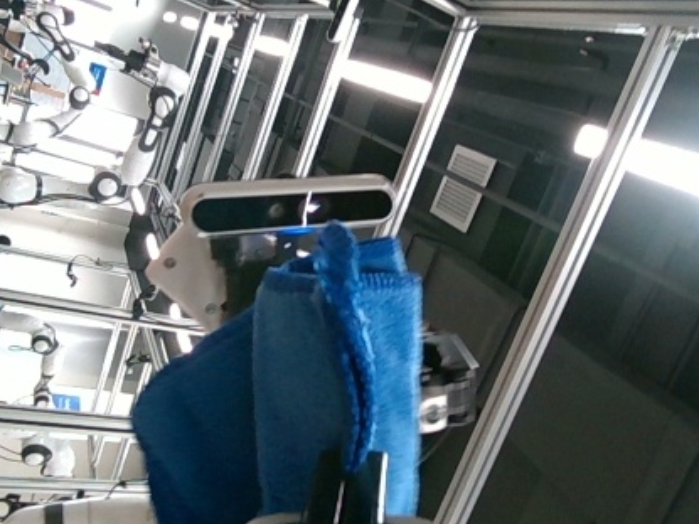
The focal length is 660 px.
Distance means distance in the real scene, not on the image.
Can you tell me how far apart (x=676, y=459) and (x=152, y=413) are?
2528 millimetres

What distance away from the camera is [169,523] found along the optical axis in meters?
0.177

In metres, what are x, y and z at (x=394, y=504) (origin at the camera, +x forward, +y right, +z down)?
(0.173, 0.012, 0.065)

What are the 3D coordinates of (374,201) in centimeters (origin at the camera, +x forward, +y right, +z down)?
(36.7, 1.5, -3.4)

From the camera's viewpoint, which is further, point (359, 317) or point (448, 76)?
point (448, 76)

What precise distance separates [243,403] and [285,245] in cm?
18.8

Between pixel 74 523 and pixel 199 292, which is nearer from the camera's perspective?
pixel 199 292

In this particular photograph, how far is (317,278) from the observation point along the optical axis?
0.164m

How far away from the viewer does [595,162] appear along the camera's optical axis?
1.017 metres

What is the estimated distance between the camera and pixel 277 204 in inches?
14.09

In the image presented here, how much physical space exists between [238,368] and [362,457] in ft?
0.157

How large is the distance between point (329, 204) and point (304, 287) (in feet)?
0.655

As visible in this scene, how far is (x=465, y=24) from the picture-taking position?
1.447 metres

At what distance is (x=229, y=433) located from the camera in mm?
179

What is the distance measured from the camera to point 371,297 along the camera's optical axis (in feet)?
0.631

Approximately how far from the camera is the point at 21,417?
1.599 m

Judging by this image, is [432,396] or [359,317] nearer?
[359,317]
